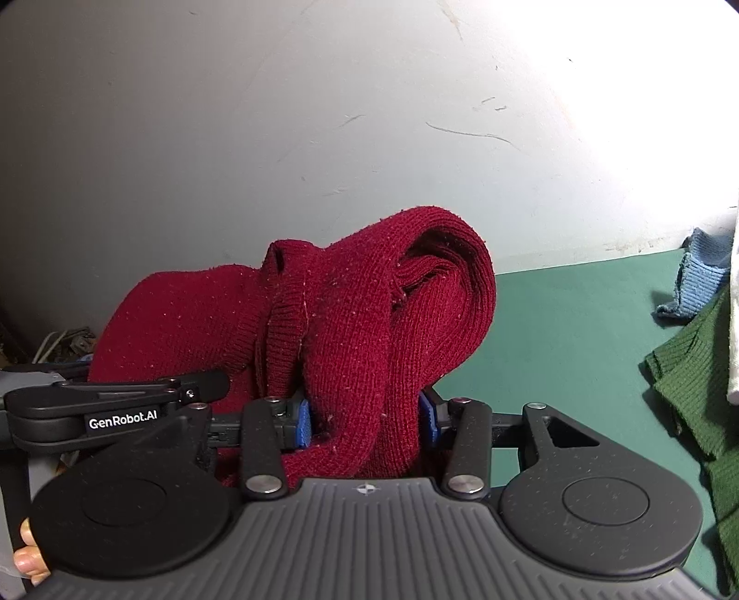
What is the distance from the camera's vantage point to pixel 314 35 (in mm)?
222

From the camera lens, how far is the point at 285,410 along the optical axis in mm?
98

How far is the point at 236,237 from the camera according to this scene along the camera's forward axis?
1.266 feet

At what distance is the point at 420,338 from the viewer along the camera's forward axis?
0.120 m

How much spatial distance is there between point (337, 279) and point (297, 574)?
93mm

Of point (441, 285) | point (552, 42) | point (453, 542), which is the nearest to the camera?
point (453, 542)

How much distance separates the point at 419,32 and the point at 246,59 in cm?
15.5

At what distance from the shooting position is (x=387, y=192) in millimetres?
308

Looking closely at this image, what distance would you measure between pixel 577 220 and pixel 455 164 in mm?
127

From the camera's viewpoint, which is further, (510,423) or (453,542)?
(510,423)

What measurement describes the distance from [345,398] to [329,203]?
26.2 centimetres

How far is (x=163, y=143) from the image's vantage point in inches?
12.57

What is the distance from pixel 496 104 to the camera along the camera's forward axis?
0.230 meters

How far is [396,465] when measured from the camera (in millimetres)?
104

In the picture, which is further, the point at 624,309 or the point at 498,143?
the point at 498,143

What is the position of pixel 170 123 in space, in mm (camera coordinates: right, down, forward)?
(-216, -195, 300)

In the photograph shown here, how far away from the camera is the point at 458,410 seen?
0.096 meters

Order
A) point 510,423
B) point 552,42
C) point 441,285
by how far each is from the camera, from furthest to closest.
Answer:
point 552,42 > point 441,285 > point 510,423

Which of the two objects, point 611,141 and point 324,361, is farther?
point 611,141

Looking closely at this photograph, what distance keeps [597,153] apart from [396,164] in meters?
0.181

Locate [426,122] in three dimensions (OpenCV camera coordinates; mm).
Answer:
(50, -147, 257)

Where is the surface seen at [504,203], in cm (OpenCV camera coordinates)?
(12.4, -8.7, 28.5)

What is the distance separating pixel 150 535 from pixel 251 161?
34.1 centimetres
